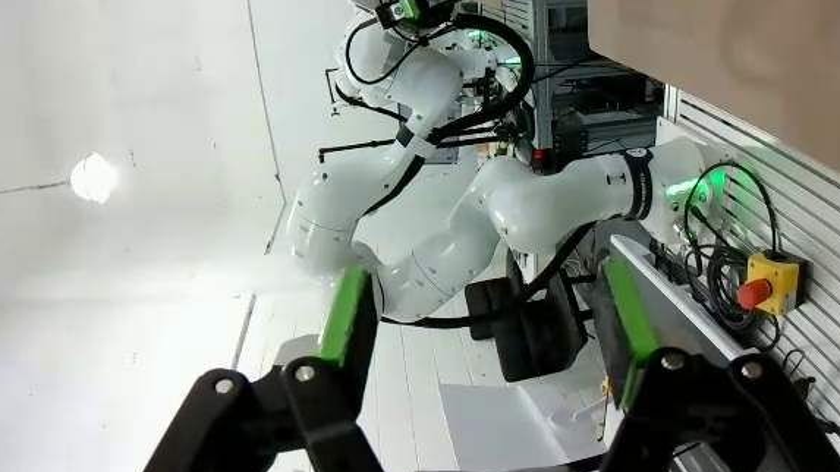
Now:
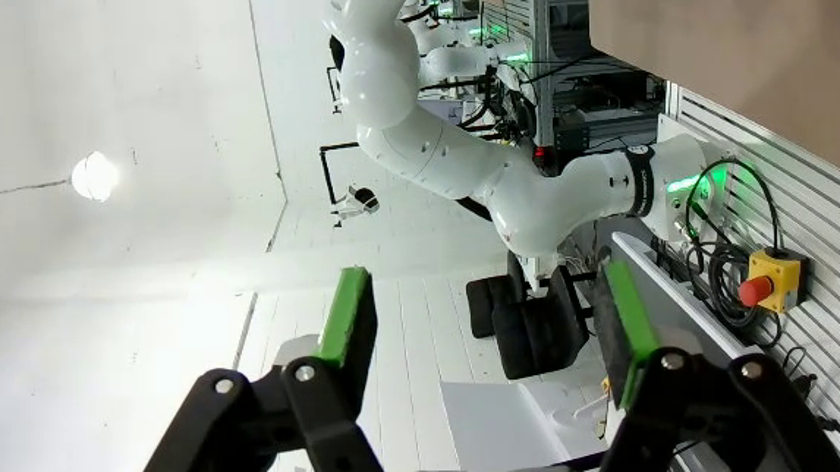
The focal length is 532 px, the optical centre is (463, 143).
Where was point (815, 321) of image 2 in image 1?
[814, 324]
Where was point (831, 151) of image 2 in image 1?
[829, 155]
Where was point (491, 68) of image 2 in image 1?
[490, 70]
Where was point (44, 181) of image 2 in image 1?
[43, 182]
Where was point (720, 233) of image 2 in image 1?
[719, 236]
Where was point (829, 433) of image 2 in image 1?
[828, 434]
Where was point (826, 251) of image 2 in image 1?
[824, 254]
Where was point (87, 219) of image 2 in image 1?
[86, 220]
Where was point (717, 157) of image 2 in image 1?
[715, 160]
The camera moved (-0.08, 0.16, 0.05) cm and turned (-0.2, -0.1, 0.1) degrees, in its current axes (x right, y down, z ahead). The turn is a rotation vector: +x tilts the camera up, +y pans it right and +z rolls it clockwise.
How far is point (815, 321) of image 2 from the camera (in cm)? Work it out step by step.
Same point in image 1: (814, 324)
Lens distortion: too large to triangulate
Estimated depth ≈ 61.1 cm
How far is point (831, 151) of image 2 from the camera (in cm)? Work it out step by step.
Same point in image 1: (829, 155)
Lens distortion: too large to triangulate
Estimated depth ≈ 43.1 cm
